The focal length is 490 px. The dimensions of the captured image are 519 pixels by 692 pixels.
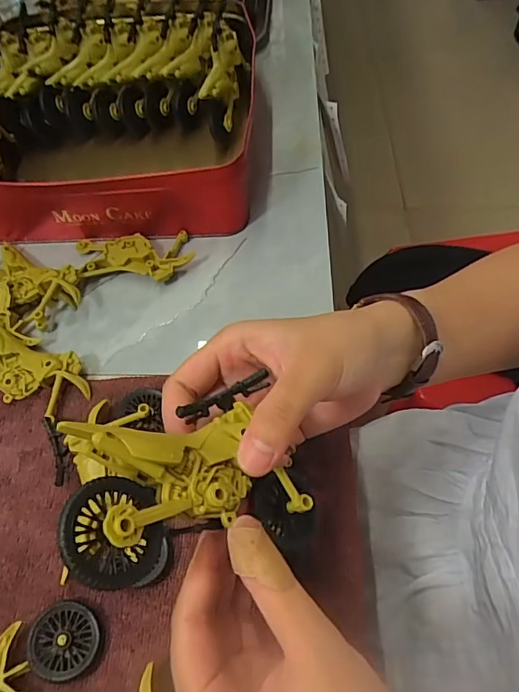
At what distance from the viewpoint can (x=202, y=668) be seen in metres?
0.170

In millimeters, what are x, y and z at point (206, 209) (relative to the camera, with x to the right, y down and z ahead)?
(-41, -105, 382)

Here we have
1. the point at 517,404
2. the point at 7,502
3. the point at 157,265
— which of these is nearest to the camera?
the point at 517,404

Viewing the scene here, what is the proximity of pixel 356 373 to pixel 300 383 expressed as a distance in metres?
0.035

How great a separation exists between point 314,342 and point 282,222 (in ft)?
0.720

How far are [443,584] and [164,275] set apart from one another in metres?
0.292

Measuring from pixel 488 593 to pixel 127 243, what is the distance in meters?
0.346

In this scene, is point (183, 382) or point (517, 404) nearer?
point (183, 382)

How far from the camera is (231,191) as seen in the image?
37.1 cm

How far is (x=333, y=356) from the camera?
219 mm

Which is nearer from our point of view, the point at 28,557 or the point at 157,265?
the point at 28,557

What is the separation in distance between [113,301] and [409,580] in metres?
0.295

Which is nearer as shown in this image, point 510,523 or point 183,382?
point 183,382

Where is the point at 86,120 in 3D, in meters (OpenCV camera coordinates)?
(-0.160, -0.206, 0.449)

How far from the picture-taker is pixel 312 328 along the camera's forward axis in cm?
24.0

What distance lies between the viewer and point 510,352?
302mm

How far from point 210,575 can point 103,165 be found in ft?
1.352

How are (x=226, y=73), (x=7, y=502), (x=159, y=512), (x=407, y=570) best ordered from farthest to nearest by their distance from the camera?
(x=226, y=73) → (x=407, y=570) → (x=7, y=502) → (x=159, y=512)

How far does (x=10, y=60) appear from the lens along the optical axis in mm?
440

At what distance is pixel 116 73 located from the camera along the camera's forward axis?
0.426m

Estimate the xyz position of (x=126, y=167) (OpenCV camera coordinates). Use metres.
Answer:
(-0.131, -0.174, 0.479)

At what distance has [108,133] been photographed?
17.99 inches

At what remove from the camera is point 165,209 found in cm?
38.0
